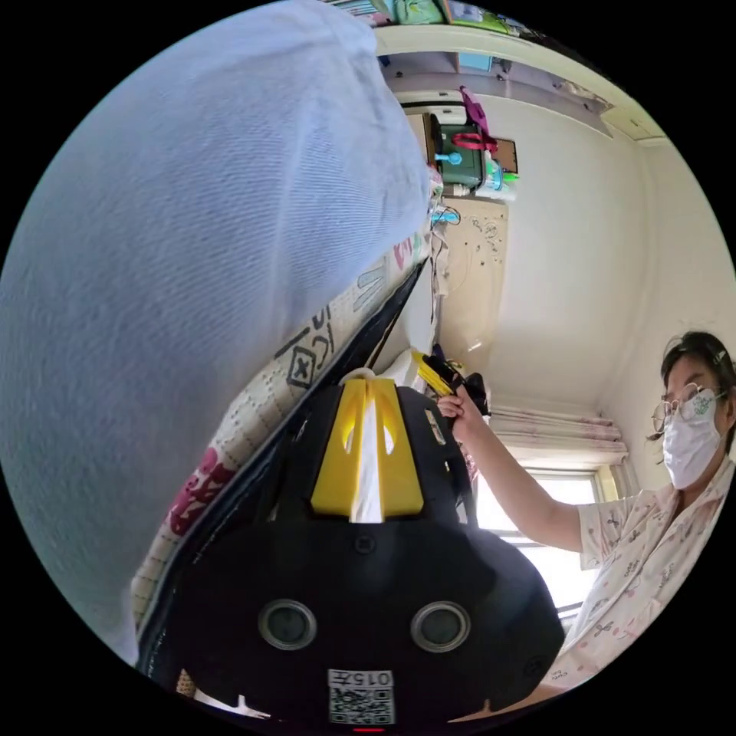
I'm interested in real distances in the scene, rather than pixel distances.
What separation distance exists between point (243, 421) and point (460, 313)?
3090mm

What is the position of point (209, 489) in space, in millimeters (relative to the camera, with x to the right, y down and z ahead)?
(-132, 92, 131)

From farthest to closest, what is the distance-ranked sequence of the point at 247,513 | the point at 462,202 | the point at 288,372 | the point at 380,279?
1. the point at 462,202
2. the point at 380,279
3. the point at 288,372
4. the point at 247,513

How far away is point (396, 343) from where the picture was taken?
1.890ft

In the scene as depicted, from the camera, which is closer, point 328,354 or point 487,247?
point 328,354

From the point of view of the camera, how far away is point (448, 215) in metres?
1.655

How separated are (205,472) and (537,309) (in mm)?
3626

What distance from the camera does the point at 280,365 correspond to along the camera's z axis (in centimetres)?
20.0

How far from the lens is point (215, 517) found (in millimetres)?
125

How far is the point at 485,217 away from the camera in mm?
2012

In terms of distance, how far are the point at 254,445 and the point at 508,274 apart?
326.4cm

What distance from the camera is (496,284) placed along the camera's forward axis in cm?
246.9

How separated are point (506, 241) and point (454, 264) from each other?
2.633 ft

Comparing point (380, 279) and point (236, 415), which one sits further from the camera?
point (380, 279)

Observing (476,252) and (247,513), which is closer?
(247,513)

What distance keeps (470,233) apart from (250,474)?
9.968 feet

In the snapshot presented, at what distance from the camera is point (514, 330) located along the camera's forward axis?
9.108 ft

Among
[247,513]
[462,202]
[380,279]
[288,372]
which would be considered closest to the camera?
[247,513]

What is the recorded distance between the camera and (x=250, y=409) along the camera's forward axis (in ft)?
0.565

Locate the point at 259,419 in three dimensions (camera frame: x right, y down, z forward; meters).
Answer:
(-0.104, 0.040, 0.182)

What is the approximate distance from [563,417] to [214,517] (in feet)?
14.165

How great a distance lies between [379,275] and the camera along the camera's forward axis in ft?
1.463

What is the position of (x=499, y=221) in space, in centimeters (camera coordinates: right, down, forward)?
(161.1, -193.9, 200.8)
